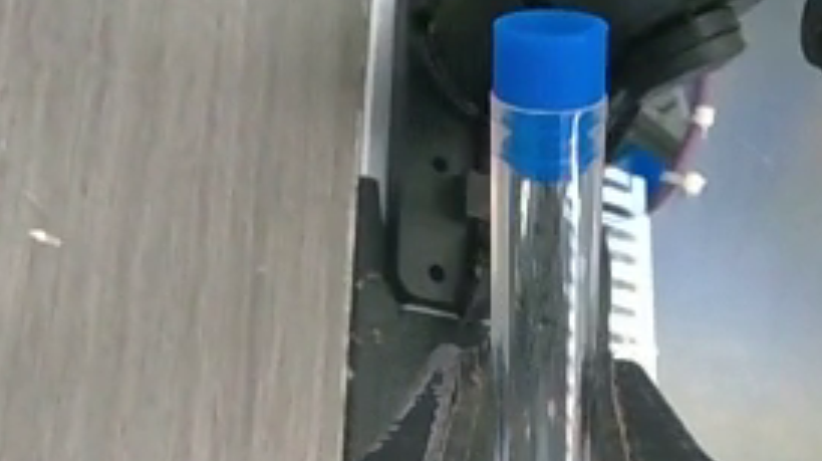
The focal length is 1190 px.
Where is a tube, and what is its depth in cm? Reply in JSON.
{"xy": [552, 55], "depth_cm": 12.3}
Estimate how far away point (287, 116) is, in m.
0.393
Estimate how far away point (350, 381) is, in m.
0.378
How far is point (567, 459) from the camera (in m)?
0.141
